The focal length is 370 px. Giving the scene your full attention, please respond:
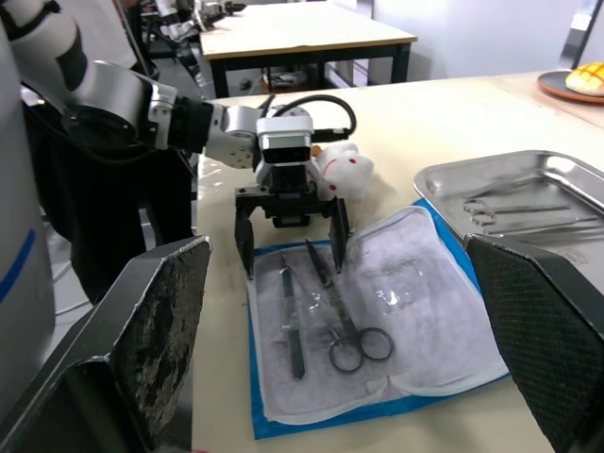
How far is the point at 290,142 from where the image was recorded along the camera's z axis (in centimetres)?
30.7

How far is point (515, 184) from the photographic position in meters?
0.417

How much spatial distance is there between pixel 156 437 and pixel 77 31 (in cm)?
37.6

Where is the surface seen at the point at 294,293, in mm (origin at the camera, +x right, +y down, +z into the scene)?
(-6, 56, 297)

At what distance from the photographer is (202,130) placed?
1.288 ft

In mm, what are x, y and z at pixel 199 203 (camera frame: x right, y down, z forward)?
(-115, -21, 416)

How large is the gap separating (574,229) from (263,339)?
312mm

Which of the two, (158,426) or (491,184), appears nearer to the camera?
(158,426)

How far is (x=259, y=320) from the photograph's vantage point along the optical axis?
0.907 ft

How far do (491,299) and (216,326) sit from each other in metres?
0.233

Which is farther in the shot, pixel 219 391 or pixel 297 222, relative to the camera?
pixel 297 222

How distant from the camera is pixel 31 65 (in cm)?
30.0

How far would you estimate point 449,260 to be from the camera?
11.78 inches

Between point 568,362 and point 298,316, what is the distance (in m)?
0.226

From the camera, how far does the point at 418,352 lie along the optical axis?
0.244 meters

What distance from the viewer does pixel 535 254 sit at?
0.245 ft

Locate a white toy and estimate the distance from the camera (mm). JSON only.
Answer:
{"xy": [342, 168], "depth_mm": 394}

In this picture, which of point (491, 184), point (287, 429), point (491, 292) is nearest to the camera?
point (491, 292)
